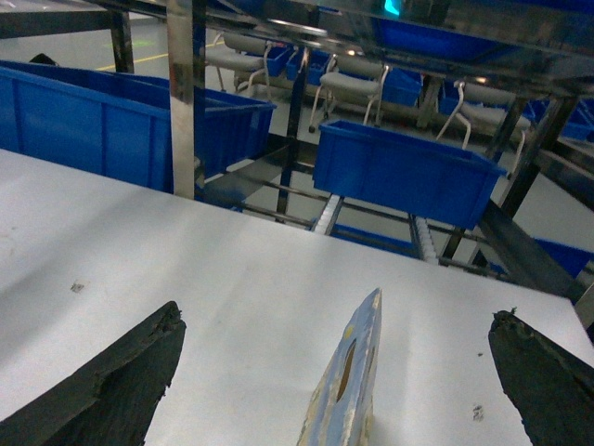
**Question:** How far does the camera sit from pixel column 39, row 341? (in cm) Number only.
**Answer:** 37.0

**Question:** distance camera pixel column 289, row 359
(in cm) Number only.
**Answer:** 39.4

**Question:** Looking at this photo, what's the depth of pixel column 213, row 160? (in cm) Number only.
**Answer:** 89.1

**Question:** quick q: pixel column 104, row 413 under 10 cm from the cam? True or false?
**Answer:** true

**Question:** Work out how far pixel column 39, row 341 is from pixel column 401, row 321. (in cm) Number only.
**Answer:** 39.7

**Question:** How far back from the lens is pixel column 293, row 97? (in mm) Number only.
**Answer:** 1208

